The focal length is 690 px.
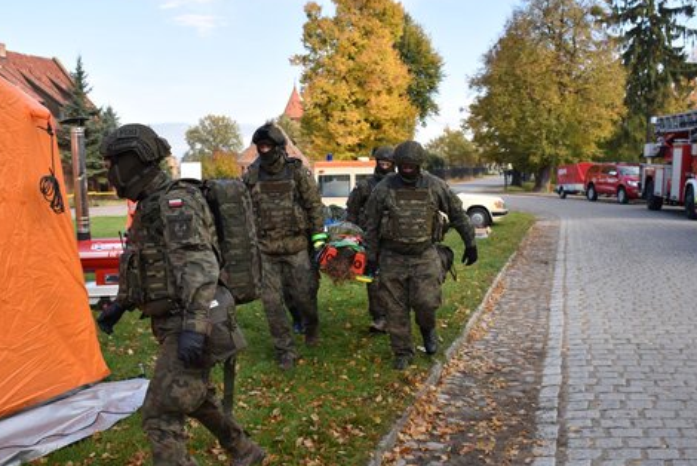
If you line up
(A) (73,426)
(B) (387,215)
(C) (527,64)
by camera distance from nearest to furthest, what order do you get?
1. (A) (73,426)
2. (B) (387,215)
3. (C) (527,64)

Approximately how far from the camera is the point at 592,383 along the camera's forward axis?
5.97m

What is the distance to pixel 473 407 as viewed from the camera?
5.61 metres

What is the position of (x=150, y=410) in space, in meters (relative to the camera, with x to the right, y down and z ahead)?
(-0.95, 0.85, 3.37)

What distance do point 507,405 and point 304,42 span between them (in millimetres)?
31254

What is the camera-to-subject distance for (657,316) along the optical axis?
8200mm

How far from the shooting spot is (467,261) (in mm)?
6449

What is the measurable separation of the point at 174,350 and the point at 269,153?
9.69ft

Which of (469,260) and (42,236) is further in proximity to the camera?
(469,260)

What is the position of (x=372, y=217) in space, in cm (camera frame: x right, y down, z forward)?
(22, -14, 615)

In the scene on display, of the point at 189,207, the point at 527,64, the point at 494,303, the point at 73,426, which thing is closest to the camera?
the point at 189,207

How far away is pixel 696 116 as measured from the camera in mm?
21963

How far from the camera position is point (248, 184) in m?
6.23

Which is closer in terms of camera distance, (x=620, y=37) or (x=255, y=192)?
(x=255, y=192)

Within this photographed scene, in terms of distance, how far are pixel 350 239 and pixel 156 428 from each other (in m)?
3.64

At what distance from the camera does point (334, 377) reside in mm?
5907

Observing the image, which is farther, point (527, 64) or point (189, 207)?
point (527, 64)

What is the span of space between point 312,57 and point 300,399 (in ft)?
102

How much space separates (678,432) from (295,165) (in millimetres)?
3710

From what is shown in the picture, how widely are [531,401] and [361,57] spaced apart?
96.3 ft

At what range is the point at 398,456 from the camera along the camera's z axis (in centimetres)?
466

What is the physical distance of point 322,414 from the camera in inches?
198

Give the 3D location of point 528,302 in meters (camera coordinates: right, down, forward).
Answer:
(2.54, 0.97, 9.77)
